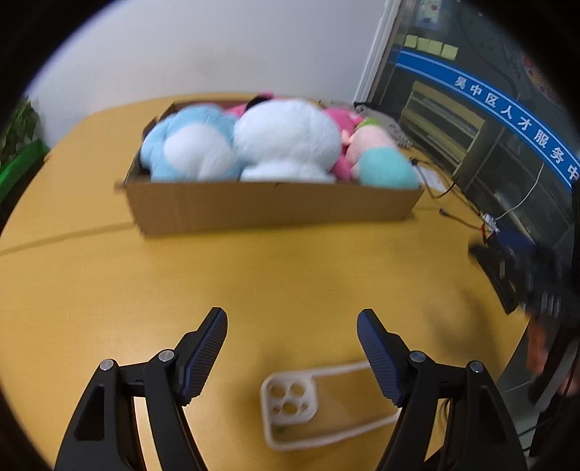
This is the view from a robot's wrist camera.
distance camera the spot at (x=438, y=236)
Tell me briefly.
Estimated at 395 mm.
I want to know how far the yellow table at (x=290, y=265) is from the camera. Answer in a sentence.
That's 276 mm.
